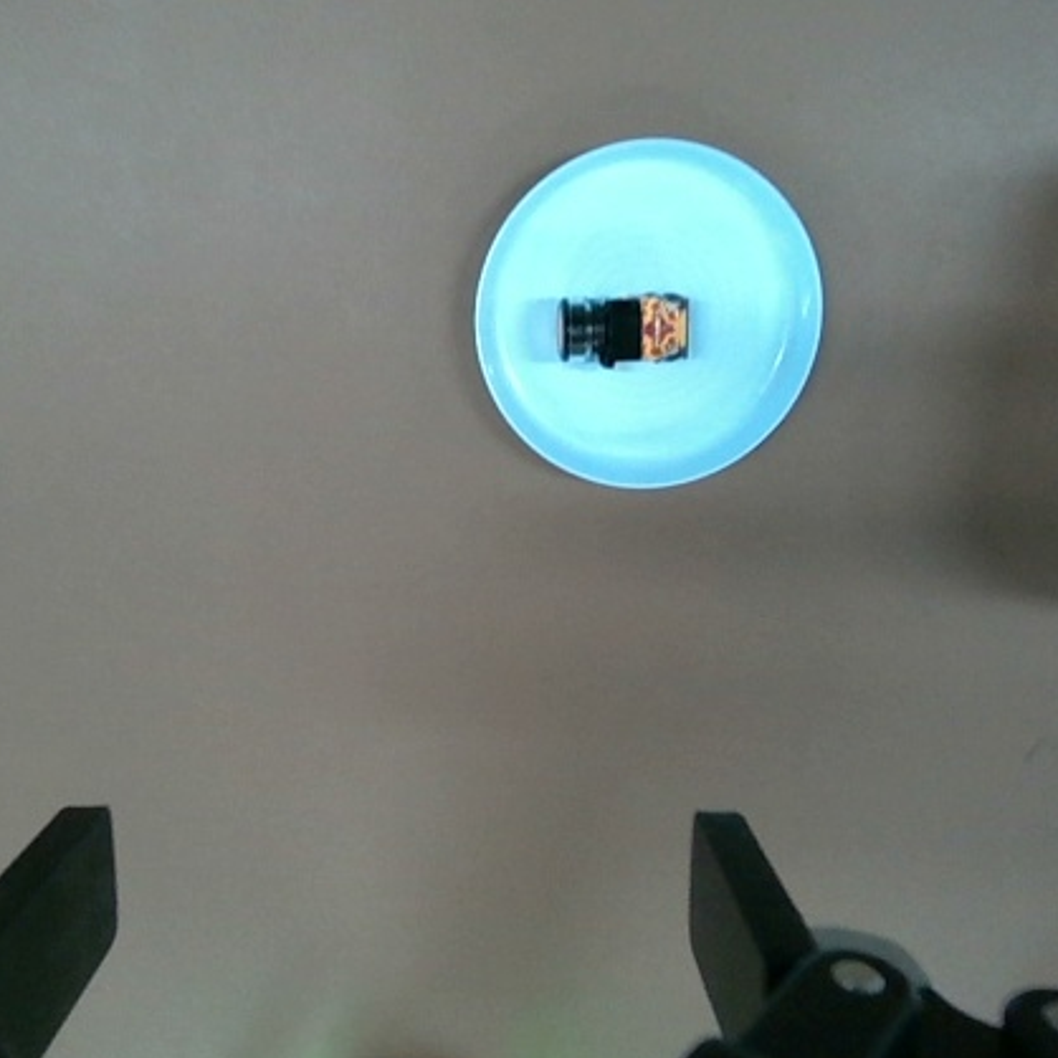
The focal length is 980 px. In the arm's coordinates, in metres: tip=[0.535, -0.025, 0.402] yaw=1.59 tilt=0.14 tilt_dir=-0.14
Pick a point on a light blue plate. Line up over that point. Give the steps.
Light blue plate: at (532, 393)
Spot straight below the gripper: (460, 444)
Error right in the image ≈ 0.042 m
Error up in the image ≈ 0.030 m
Image right, in the arm's axes = (cos(yaw), sin(yaw)) = (cos(1.59), sin(1.59)) = (-0.019, 1.000)
Image up, in the arm's axes = (-sin(yaw), cos(yaw)) = (-1.000, -0.019)
Move = error right · image right + error up · image up = 0.042 · (-0.019, 1.000) + 0.030 · (-1.000, -0.019) = (-0.031, 0.041) m
Target = tip + move = (0.535, -0.025) + (-0.031, 0.041) = (0.504, 0.016) m
Length of the move = √((-0.031)² + 0.041²) = 0.051 m
Lined up already (within 0.02 m)? 0.051 ≥ 0.02, so no
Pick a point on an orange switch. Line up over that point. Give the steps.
Orange switch: at (628, 330)
Spot straight below the gripper: (460, 444)
Error right in the image ≈ 0.091 m
Error up in the image ≈ 0.066 m
Image right, in the arm's axes = (cos(yaw), sin(yaw)) = (cos(1.59), sin(1.59)) = (-0.019, 1.000)
Image up, in the arm's axes = (-sin(yaw), cos(yaw)) = (-1.000, -0.019)
Move = error right · image right + error up · image up = 0.091 · (-0.019, 1.000) + 0.066 · (-1.000, -0.019) = (-0.068, 0.090) m
Target = tip + move = (0.535, -0.025) + (-0.068, 0.090) = (0.467, 0.065) m
Length of the move = √((-0.068)² + 0.090²) = 0.113 m
Lined up already (within 0.02 m)? 0.113 ≥ 0.02, so no
